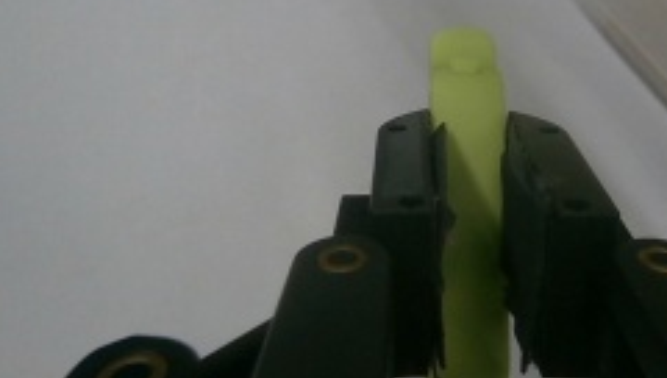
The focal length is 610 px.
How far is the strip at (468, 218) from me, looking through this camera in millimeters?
87 mm

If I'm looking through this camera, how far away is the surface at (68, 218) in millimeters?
204 mm

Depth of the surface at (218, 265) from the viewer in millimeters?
195 mm

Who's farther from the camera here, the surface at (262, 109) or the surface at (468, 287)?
The surface at (262, 109)

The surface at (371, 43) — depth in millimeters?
212 mm

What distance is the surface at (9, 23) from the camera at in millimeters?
226 mm

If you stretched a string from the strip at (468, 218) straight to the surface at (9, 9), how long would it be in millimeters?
208 mm

